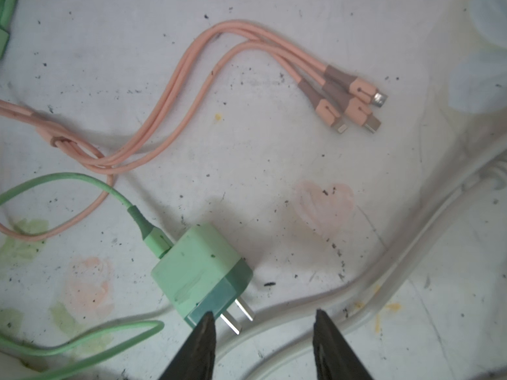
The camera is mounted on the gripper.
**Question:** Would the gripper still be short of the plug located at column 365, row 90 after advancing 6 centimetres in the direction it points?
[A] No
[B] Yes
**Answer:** [B]

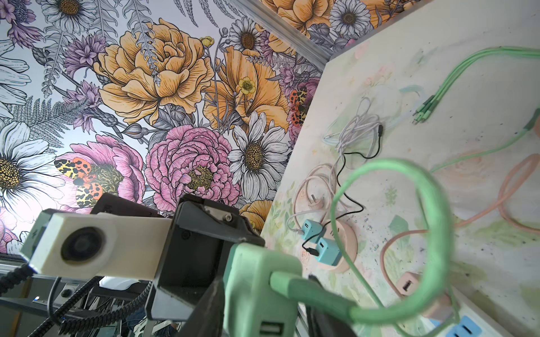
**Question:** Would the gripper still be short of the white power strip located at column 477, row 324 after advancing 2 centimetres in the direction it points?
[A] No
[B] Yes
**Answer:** [B]

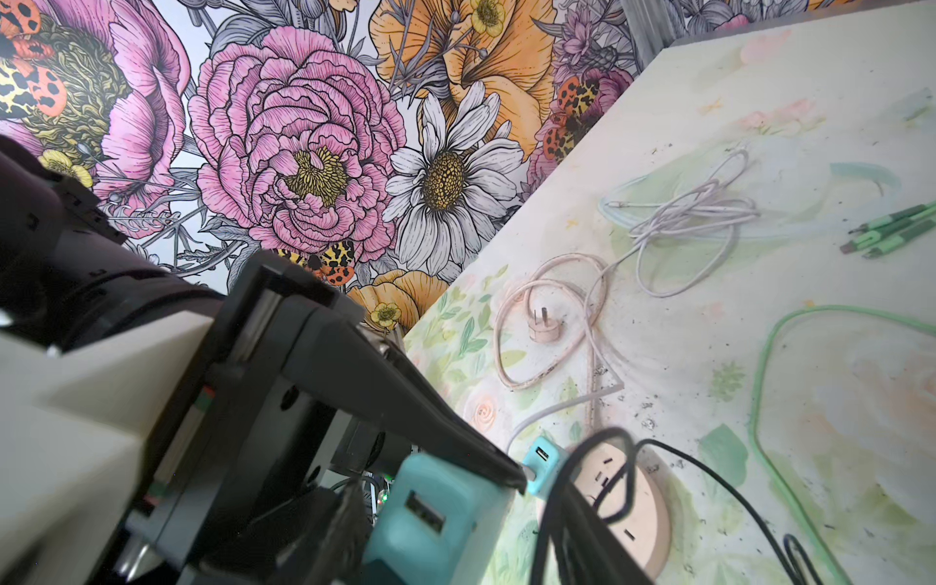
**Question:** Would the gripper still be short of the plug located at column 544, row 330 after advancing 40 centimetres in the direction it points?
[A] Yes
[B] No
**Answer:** [B]

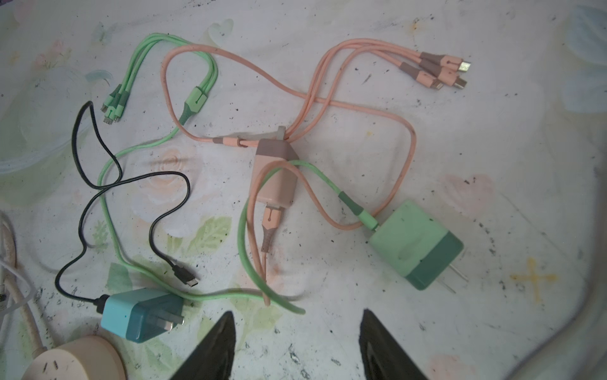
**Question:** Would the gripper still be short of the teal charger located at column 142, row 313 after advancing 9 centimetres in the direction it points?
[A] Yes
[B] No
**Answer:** [B]

